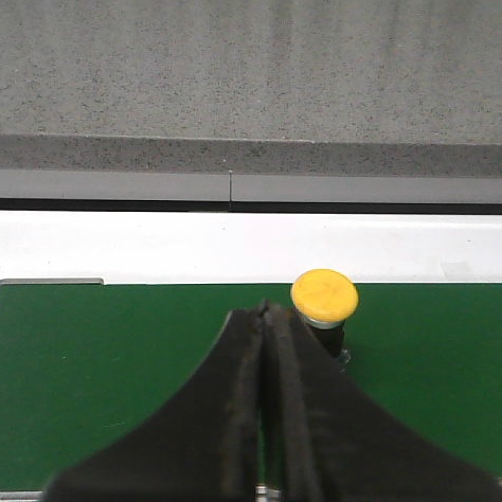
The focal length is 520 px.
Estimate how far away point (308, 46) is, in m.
0.682
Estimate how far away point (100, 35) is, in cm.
67.2
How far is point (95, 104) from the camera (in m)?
0.538
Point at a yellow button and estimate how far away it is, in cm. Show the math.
Location: (323, 294)
Endpoints: (291, 296), (357, 296)
Span in pixels = 357 - 291 = 66 px
True span: about 3.7 cm
Distance = focal length * true span / span in pixels = 520 * 3.7 / 66 = 29.2 cm
